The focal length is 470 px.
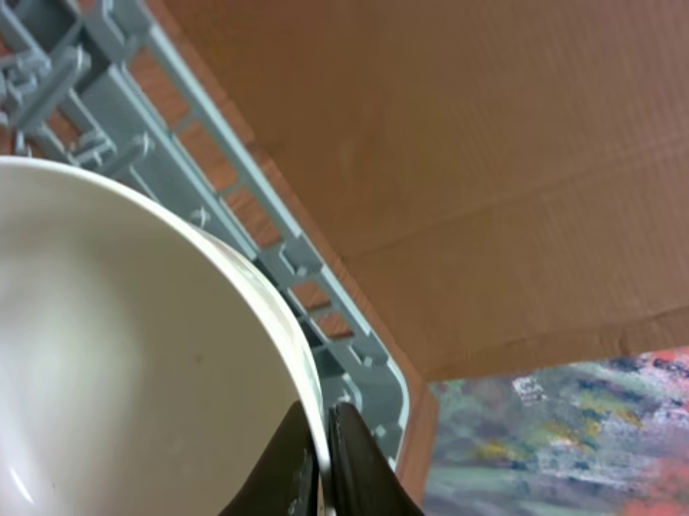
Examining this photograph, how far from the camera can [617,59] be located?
369 mm

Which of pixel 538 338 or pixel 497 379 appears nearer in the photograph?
pixel 538 338

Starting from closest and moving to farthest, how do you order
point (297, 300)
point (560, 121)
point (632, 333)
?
point (297, 300) < point (560, 121) < point (632, 333)

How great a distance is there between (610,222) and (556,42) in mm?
170

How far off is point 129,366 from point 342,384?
267 mm

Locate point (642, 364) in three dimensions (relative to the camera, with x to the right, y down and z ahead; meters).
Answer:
(0.318, 0.114, 0.510)

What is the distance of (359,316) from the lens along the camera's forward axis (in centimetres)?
34.8

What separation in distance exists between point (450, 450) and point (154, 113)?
23.66 inches

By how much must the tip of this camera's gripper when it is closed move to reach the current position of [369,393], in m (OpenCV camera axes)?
(0.025, 0.074, 0.279)

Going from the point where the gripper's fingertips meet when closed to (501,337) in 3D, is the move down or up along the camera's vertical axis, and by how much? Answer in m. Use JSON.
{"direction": "down", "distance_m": 0.056}

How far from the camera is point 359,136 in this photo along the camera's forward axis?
0.460 m

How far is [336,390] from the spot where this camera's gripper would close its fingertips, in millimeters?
297

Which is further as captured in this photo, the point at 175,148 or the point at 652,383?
the point at 652,383

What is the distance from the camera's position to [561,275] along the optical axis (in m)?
0.476

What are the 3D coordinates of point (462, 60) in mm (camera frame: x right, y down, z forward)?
(100, -168, 399)

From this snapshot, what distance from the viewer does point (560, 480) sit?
645 millimetres

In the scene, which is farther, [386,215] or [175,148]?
[386,215]

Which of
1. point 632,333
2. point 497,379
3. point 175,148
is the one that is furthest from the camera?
point 497,379

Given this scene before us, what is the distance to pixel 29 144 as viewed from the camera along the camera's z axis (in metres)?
0.277

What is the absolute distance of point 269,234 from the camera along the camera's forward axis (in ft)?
1.063

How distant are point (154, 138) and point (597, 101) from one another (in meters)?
0.347

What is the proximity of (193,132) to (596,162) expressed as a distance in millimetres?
337

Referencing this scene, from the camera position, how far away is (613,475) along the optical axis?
611 mm

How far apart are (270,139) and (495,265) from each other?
10.63 inches

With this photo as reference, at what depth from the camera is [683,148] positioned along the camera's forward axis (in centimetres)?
38.8

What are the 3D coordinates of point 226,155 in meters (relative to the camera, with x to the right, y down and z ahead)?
(-0.077, -0.066, 0.297)

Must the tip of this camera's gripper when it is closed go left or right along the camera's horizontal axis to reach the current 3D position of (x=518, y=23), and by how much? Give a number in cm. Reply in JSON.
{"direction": "right", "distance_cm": 14.3}
